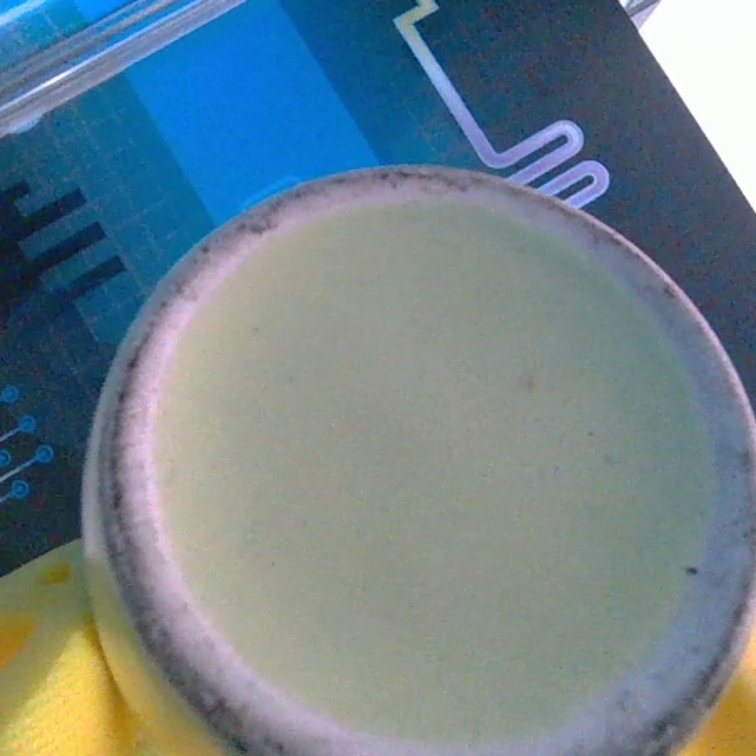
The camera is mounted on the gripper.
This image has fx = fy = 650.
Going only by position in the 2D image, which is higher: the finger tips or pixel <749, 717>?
the finger tips
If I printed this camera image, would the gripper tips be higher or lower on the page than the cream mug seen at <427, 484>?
lower
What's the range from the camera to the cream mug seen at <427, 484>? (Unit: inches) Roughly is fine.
3
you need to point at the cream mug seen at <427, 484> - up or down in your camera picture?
up
